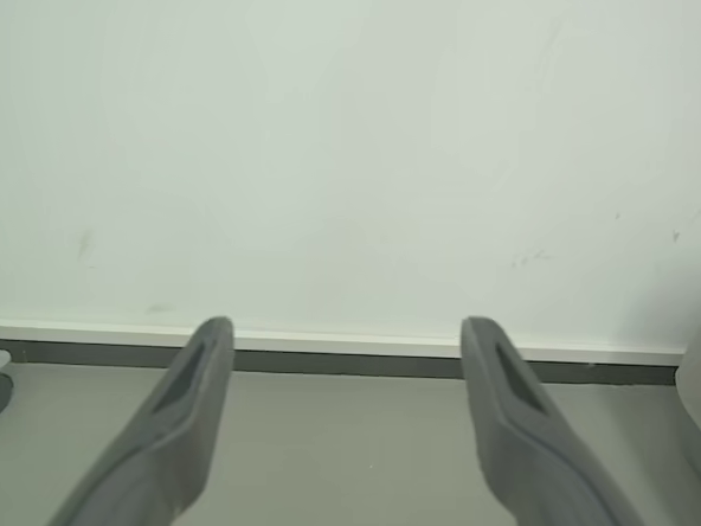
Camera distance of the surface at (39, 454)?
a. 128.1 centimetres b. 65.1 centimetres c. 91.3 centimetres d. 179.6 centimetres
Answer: b.
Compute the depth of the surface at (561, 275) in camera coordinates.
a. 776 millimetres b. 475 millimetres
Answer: a.
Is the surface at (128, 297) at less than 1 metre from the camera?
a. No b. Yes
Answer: b.
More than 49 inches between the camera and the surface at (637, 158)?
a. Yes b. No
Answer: b.
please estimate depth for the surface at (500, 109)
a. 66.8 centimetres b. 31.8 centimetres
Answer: a.
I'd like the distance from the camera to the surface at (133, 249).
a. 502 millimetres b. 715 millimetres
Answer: b.
